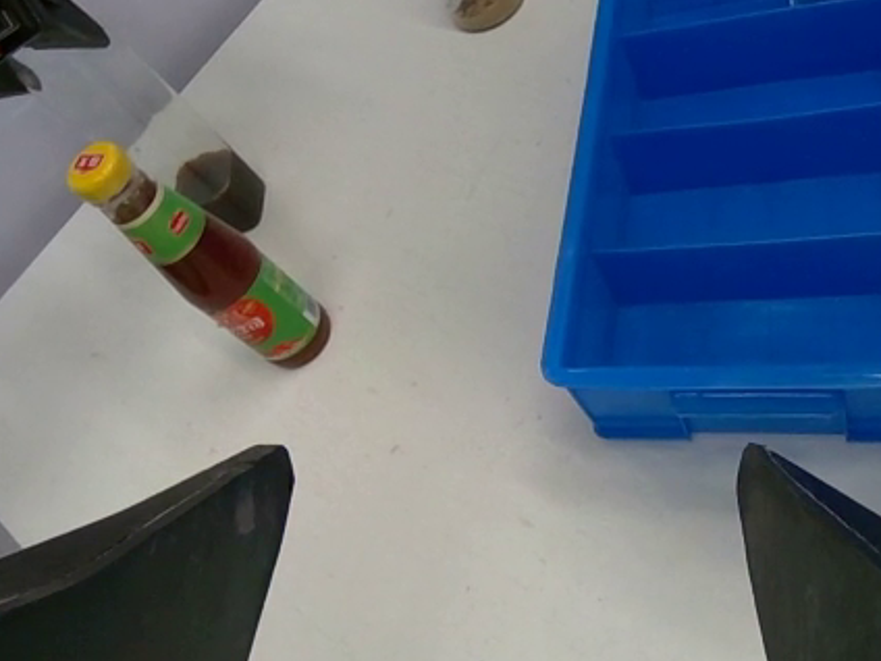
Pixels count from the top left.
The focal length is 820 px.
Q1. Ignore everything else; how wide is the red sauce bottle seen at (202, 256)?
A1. 46mm

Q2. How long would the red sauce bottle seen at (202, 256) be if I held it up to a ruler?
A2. 189mm

